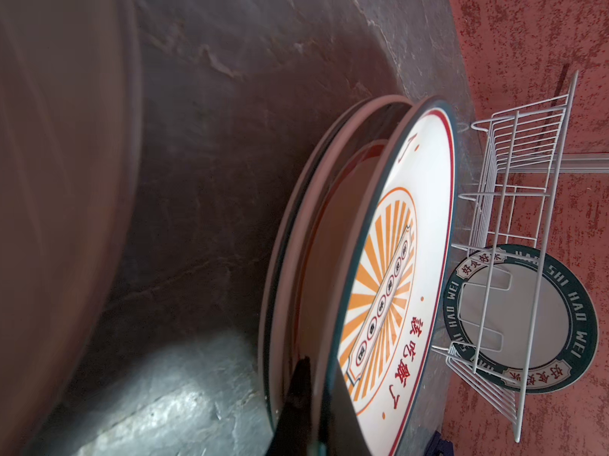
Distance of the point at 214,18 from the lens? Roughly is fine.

86 mm

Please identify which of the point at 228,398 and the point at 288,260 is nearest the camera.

the point at 288,260

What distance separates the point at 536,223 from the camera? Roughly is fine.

599 mm

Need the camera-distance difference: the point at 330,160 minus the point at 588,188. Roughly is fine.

-461 mm

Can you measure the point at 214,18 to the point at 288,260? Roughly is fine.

78 mm

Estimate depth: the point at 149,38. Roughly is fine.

74 mm

